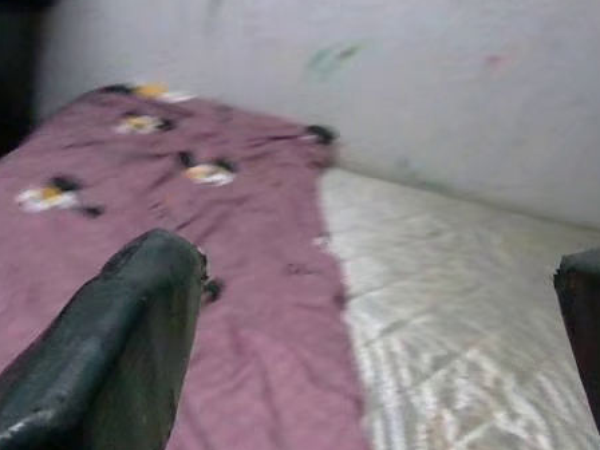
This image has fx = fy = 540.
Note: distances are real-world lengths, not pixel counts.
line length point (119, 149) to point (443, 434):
79.4 cm
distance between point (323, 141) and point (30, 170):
67.3 cm
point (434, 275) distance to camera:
101.1 cm
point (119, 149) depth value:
108.7 cm
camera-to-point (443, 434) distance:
62.7 cm
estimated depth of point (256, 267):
83.3 cm
